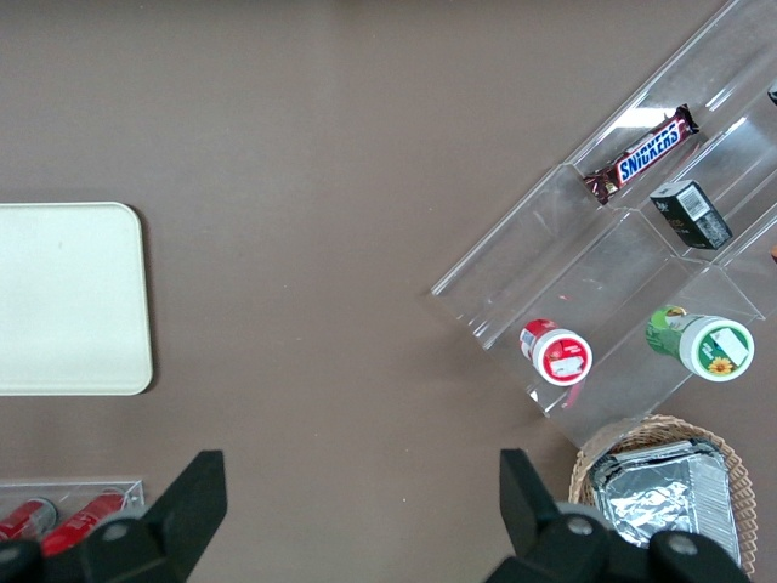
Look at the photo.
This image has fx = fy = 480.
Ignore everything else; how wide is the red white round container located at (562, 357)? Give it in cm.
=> 4.6
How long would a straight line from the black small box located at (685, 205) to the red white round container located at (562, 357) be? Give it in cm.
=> 19.6
